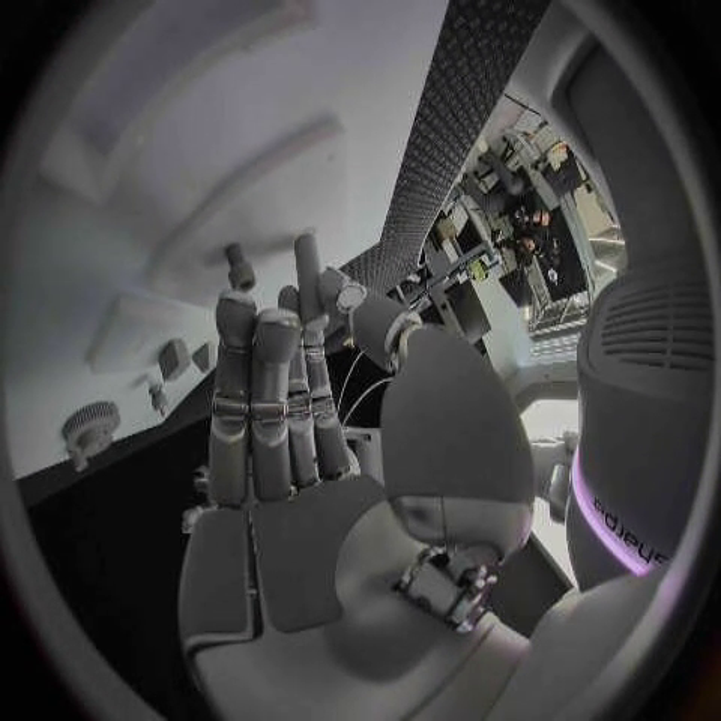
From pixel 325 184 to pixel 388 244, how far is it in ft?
0.62

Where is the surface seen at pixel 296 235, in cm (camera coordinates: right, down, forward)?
(-4.0, -6.8, 12.5)

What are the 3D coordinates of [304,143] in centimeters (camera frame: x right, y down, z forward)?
(-2.3, -7.7, 6.8)

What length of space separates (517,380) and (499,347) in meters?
0.61

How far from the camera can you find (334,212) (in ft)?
0.42

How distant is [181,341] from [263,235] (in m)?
0.09

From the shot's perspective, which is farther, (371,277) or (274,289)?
(371,277)

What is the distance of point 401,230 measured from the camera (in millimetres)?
256

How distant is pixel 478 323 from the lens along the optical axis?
1131mm

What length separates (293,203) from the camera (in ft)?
0.32

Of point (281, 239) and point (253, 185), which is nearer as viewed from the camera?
point (253, 185)

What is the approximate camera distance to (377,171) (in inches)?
4.57

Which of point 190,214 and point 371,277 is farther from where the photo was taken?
point 371,277

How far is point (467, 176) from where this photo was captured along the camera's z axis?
1.67 metres

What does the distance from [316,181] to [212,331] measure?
127 mm

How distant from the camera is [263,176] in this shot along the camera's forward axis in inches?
2.78

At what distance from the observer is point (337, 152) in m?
0.08

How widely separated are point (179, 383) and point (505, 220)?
282.4 centimetres

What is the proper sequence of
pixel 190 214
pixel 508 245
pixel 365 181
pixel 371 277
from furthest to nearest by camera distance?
pixel 508 245, pixel 371 277, pixel 365 181, pixel 190 214

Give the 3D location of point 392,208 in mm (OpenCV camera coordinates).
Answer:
(38, -125, 184)

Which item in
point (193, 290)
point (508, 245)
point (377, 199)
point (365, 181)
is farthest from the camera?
point (508, 245)

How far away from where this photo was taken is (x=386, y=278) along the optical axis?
1.496 feet

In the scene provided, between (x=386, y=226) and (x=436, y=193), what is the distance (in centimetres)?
7.6
